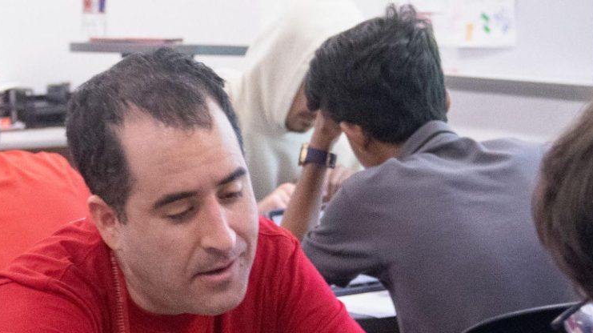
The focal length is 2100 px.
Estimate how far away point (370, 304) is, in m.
2.293
